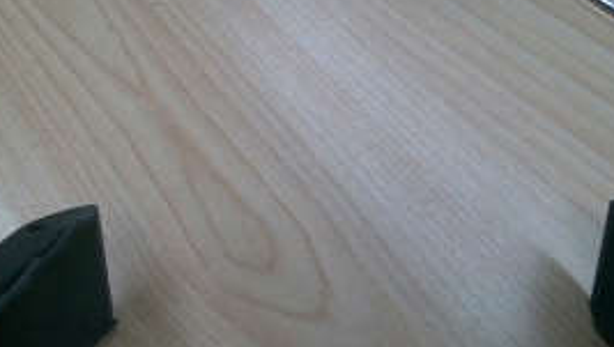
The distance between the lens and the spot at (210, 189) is 11 centimetres.
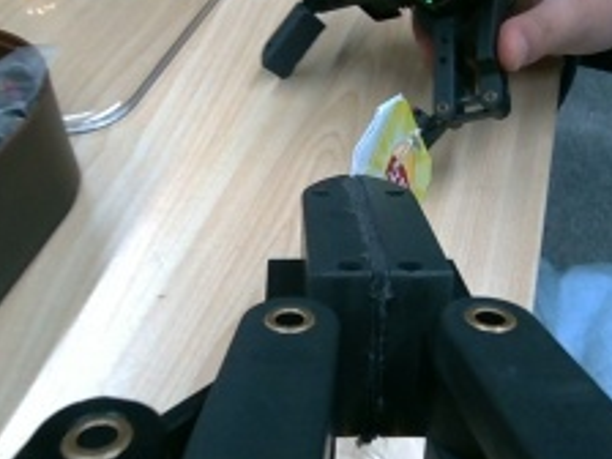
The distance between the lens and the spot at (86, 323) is 25 centimetres.
